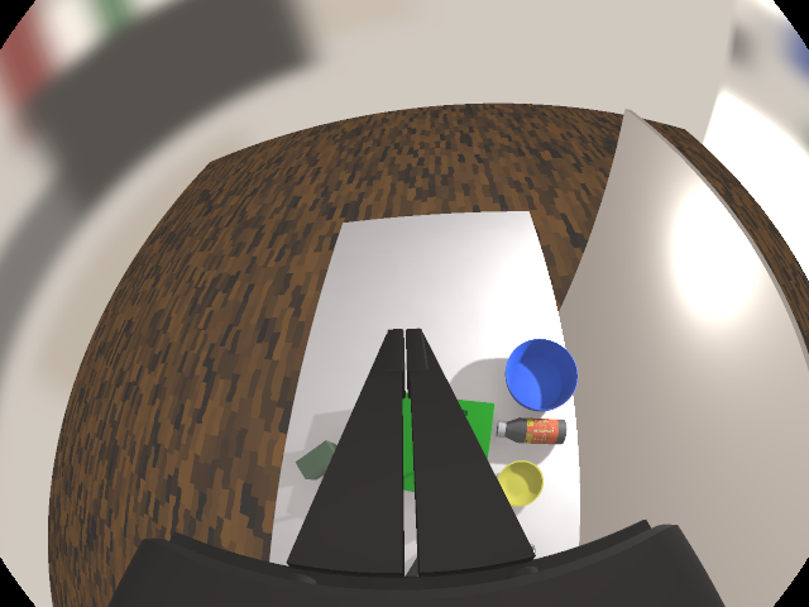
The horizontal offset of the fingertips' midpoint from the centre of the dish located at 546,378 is 21.4 cm.
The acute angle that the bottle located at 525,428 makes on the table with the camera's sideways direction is 11°.
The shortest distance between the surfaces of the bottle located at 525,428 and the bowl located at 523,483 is 3.1 cm.
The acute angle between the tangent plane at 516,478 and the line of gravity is 88°.
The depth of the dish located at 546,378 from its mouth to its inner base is 5.2 cm.
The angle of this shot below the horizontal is 54°.
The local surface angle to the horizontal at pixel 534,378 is 0°.
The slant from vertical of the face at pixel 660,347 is 0°.
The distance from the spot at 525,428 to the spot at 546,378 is 12.4 cm.
